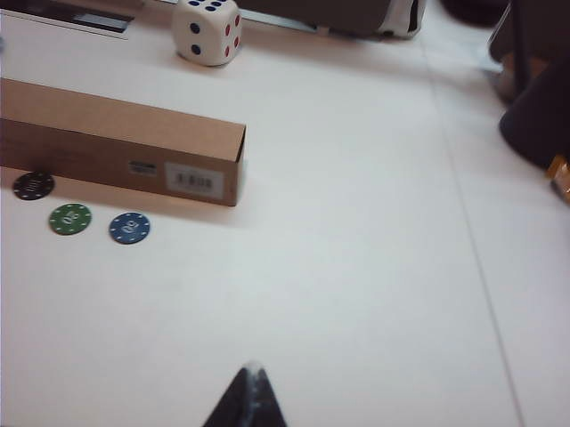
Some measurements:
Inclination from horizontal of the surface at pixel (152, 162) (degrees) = 87
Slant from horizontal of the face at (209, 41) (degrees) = 89
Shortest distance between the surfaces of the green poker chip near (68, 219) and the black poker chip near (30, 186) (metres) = 0.024
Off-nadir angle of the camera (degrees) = 41
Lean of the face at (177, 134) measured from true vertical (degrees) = 90
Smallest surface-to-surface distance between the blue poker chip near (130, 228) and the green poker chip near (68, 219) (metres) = 0.020
